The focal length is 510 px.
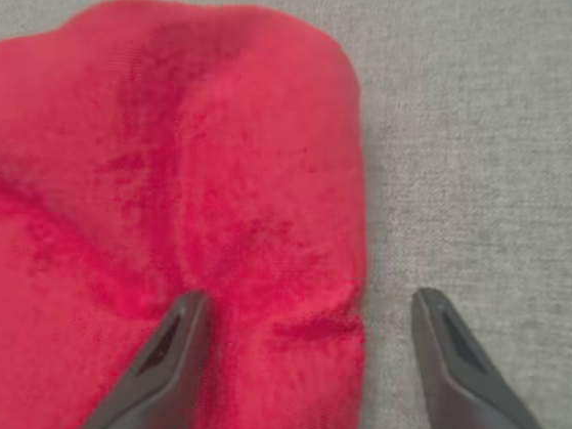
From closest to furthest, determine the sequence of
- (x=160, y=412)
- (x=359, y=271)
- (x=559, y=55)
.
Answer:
(x=160, y=412) < (x=359, y=271) < (x=559, y=55)

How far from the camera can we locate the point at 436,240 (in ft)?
0.373

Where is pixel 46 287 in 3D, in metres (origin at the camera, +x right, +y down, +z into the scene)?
(-0.051, 0.015, 0.108)

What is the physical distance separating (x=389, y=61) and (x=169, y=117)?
0.073 metres

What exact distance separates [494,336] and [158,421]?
0.065 meters

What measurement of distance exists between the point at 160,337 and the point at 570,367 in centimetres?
7.5

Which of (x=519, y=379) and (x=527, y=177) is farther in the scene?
(x=527, y=177)

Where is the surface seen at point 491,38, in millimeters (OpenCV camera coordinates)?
(58, -50, 146)

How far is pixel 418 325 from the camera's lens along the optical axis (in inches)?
3.76

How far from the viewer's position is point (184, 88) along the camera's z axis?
0.378 ft

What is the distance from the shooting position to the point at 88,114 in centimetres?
11.2

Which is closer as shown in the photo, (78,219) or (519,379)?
(519,379)

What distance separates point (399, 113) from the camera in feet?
0.457

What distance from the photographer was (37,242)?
11.4 centimetres

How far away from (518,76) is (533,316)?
2.68 inches

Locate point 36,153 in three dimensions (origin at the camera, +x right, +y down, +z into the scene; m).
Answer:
(-0.054, -0.013, 0.112)

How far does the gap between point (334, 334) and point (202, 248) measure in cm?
3.4

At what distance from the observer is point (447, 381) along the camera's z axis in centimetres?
7.8

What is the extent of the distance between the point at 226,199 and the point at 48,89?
4.6cm

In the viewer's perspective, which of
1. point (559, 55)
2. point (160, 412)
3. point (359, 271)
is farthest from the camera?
point (559, 55)

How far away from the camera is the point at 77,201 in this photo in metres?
0.112

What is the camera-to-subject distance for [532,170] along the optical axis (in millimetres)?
116
